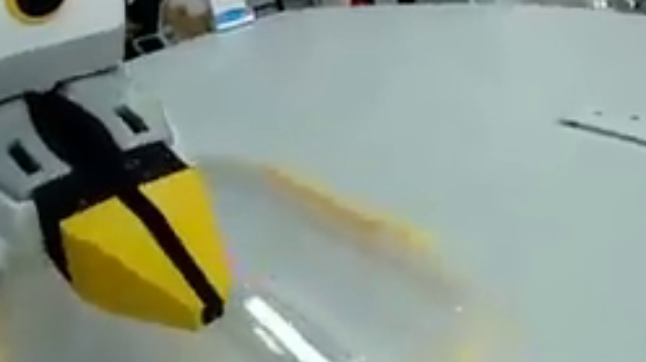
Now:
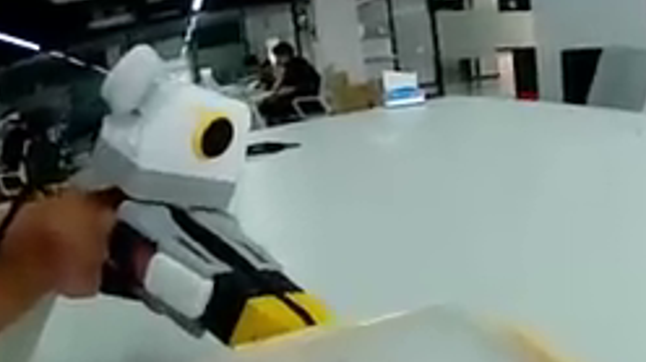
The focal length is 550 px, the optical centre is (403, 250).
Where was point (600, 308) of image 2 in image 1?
[389, 164]
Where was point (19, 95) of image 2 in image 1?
out of view
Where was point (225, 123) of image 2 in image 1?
moved
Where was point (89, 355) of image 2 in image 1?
out of view
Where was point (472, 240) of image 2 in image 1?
[283, 130]
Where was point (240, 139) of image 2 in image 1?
moved
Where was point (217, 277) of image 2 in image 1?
moved
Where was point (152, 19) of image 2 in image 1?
out of view
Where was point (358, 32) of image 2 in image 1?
out of view
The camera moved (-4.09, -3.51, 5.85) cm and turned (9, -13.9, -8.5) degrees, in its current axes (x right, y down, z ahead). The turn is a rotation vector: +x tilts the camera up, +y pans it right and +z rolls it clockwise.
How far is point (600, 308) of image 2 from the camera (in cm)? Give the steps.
Same point in image 1: (389, 164)
Lens distortion: too large to triangulate
Estimated depth ≈ 37.5 cm
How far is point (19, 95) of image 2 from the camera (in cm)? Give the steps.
Same point in image 1: out of view, so can't triangulate
Estimated depth ≈ 505.7 cm
